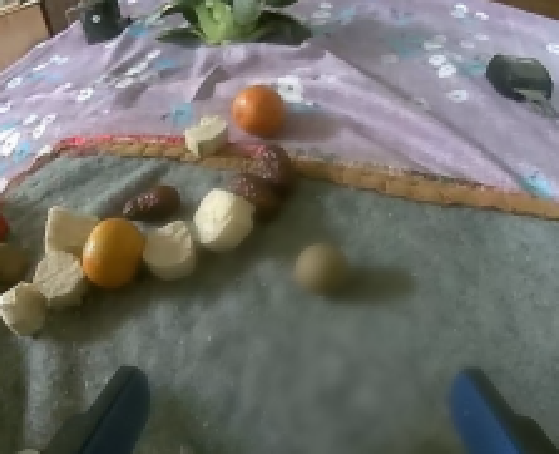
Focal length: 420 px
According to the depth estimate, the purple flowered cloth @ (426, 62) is 34.9 cm from the camera.
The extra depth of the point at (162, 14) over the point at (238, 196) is 17.7 cm.
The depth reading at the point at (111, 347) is 17.2 cm.
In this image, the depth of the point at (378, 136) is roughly 26.2 cm.
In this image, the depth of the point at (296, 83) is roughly 30.2 cm.
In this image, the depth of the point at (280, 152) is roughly 22.1 cm.
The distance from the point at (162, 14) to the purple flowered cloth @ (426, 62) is 25.6 cm.
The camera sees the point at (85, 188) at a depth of 25.4 cm.
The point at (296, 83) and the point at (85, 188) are 16.7 cm apart.
